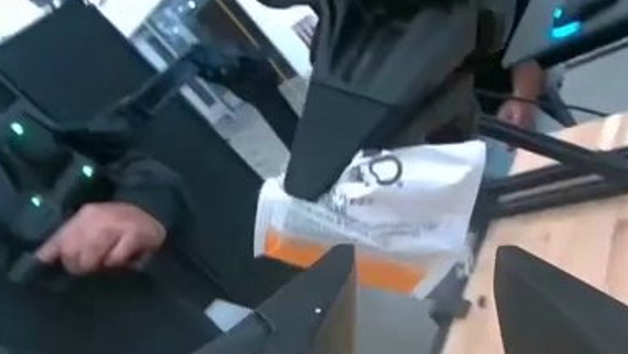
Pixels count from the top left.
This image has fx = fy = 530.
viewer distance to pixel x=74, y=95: 2.298 m
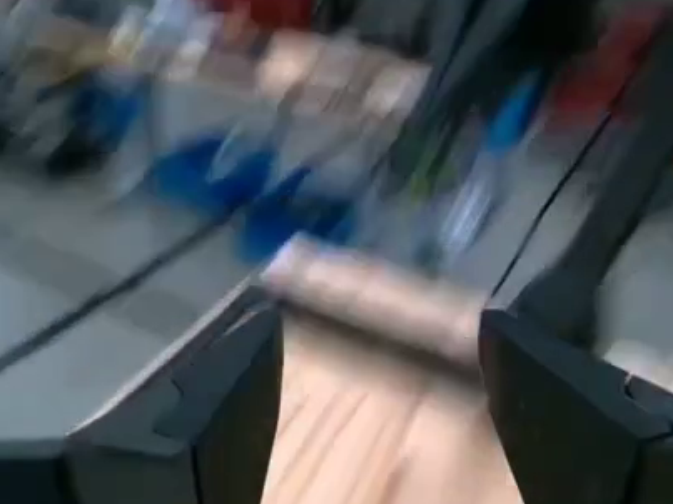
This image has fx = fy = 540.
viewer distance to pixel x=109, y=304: 1.962 m
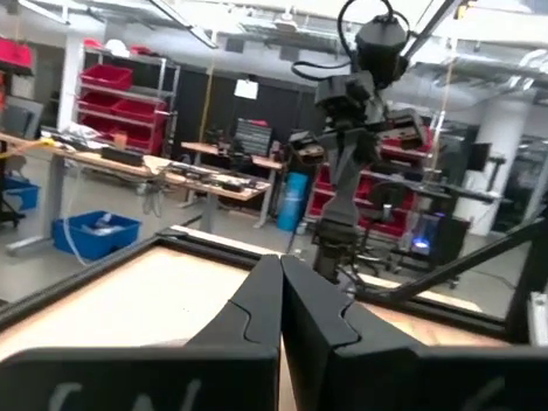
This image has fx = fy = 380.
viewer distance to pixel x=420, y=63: 4.824 m
